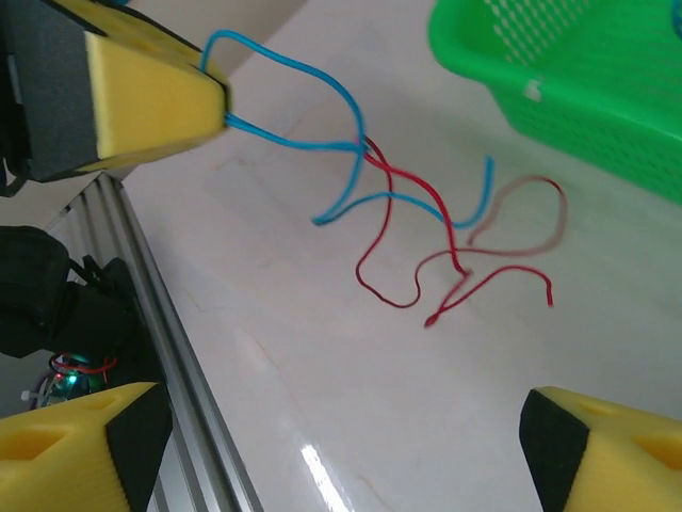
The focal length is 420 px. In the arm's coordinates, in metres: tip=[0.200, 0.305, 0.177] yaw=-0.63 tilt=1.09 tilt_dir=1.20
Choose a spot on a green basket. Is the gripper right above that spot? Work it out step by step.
Green basket: at (501, 75)
Going straight down, the gripper lands at: (481, 471)
Offset right in the picture ≈ 0.057 m
Offset up in the picture ≈ 0.169 m
Picture right, in the arm's axes = (cos(yaw), sin(yaw)) = (cos(-0.63), sin(-0.63)) = (0.808, -0.589)
Picture up, in the arm's axes = (-sin(yaw), cos(yaw)) = (0.589, 0.808)
Move = offset right × picture right + offset up × picture up = 0.057 × (0.808, -0.589) + 0.169 × (0.589, 0.808) = (0.146, 0.103) m
Goal = tip + move = (0.200, 0.305) + (0.146, 0.103) = (0.346, 0.408) m
Distance to move = √(0.146² + 0.103²) = 0.179 m
Lined up (within 0.02 m)? 0.179 ≥ 0.02, so no
